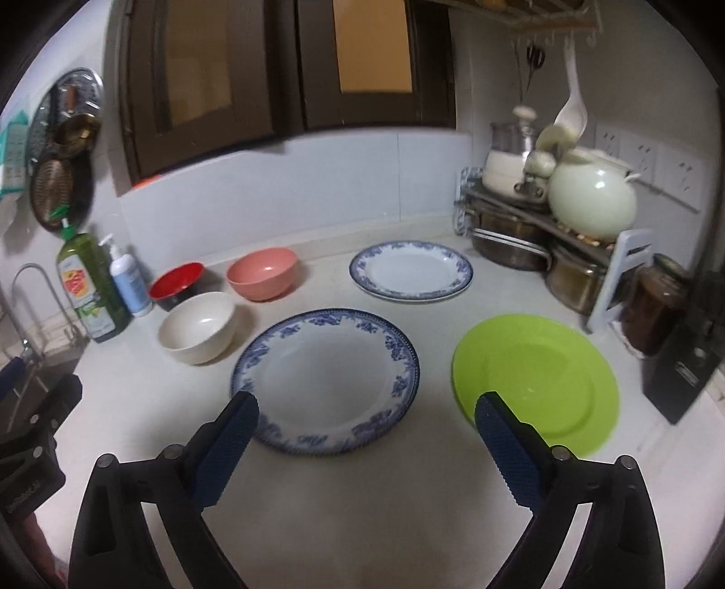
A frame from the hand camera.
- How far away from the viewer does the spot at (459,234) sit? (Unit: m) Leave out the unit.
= 0.593
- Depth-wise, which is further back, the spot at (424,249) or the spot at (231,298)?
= spot at (424,249)
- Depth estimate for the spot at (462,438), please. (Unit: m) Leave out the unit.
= 0.230
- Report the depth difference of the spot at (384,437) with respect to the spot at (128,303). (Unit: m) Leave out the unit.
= -0.161
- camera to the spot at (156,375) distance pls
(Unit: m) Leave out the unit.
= 0.307
